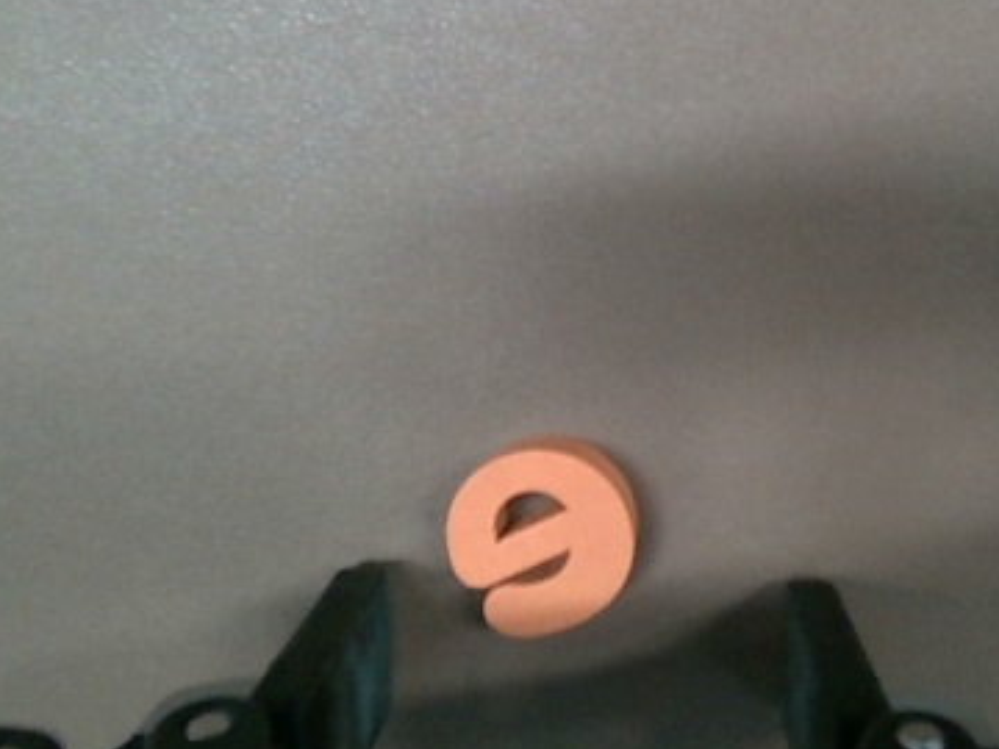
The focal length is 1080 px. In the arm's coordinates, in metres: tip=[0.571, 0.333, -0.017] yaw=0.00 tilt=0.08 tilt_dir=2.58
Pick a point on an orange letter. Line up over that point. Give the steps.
Orange letter: at (553, 567)
Spot straight below the gripper: (591, 628)
Error right in the picture ≈ -0.003 m
Error up in the picture ≈ 0.016 m
Picture right, in the arm's axes = (cos(yaw), sin(yaw)) = (cos(0.00), sin(0.00)) = (1.000, 0.000)
Picture up, in the arm's axes = (-sin(yaw), cos(yaw)) = (0.000, 1.000)
Move = error right · picture right + error up · picture up = -0.003 · (1.000, 0.000) + 0.016 · (0.000, 1.000) = (-0.003, 0.016) m
New position = tip + move = (0.571, 0.333) + (-0.003, 0.016) = (0.568, 0.349) m
Length of the move = √((-0.003)² + 0.016²) = 0.016 m
Lined up already (within 0.02 m)? 0.016 < 0.02, so yes
